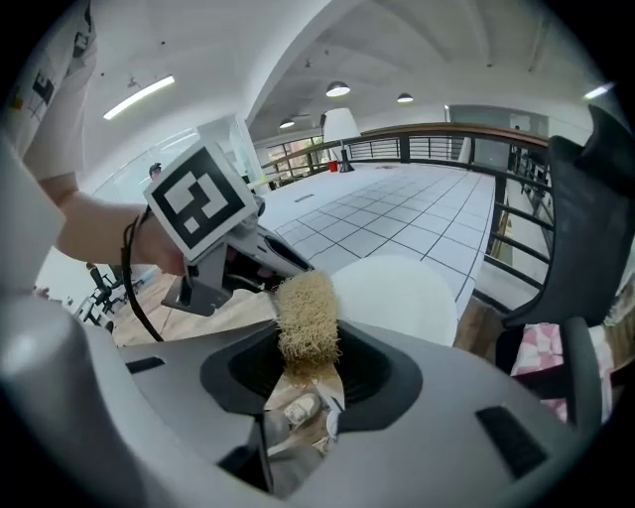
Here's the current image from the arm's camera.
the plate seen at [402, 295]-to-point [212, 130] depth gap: 239 cm
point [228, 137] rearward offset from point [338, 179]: 242 cm
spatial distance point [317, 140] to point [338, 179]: 703 cm
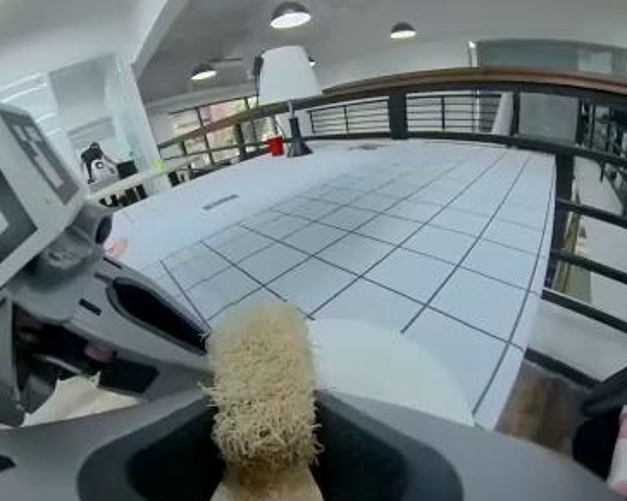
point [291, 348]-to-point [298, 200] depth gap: 38 cm
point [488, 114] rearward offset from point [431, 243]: 468 cm
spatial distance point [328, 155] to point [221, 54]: 592 cm
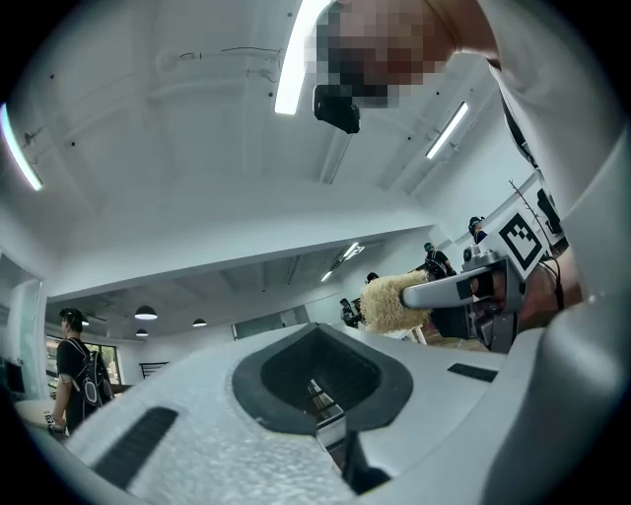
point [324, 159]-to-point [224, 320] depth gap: 290 cm
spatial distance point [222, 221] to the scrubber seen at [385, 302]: 204 cm
